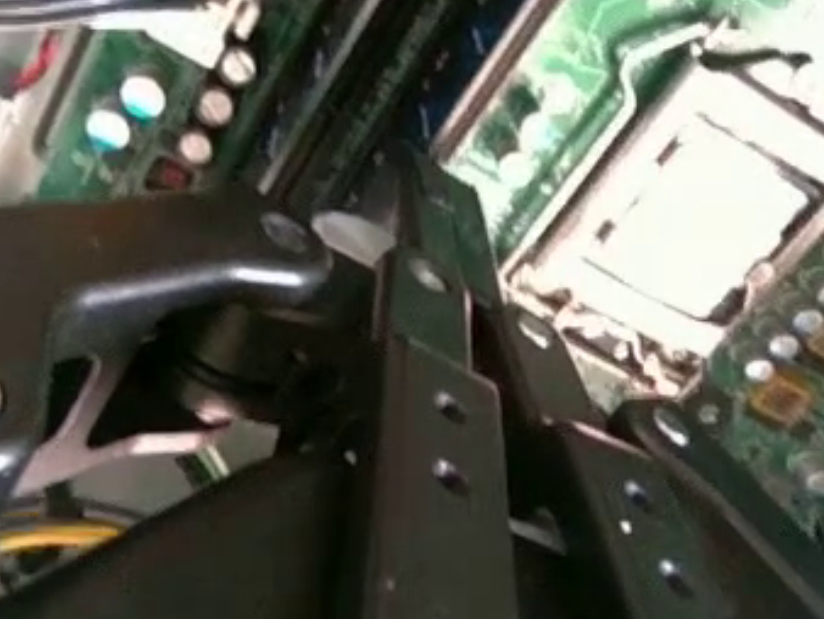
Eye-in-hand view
Operator: Grasp planning: width of the processor socket? Tell me briefly.
Robot: That'd be about 0.058 m.
